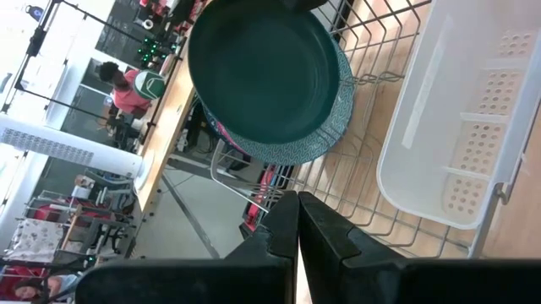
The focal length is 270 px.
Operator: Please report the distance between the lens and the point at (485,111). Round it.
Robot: 0.2 m
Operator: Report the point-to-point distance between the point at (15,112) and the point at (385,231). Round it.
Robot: 3.6 m
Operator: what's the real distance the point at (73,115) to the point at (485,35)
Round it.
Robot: 3.2 m
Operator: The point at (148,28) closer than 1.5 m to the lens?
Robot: no
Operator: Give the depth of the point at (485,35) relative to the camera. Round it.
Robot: 0.2 m
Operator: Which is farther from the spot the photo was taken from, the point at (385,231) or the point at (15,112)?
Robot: the point at (15,112)
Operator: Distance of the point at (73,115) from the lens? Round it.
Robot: 2.7 m
